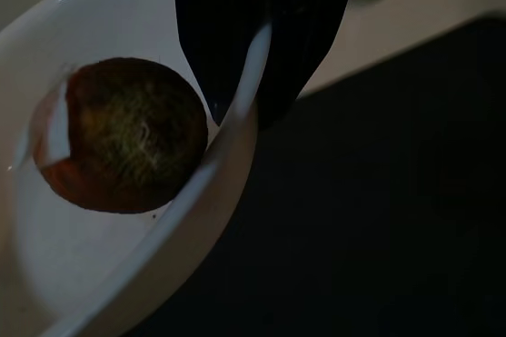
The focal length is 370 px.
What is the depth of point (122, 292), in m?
0.06
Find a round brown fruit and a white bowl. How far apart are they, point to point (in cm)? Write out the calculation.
Round brown fruit: pixel (137, 121), depth ≈ 7.0 cm
White bowl: pixel (36, 278), depth ≈ 14.2 cm
Difference in the image plane ≈ 7.6 cm
Depth difference = 14.2 − 7.0 = 7.2 cm
Straight-line distance = √(difference in the image plane² + depth difference²) = √(7.6² + 7.2²) = 10.5 cm
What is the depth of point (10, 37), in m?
0.17
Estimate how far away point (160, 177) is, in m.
0.07
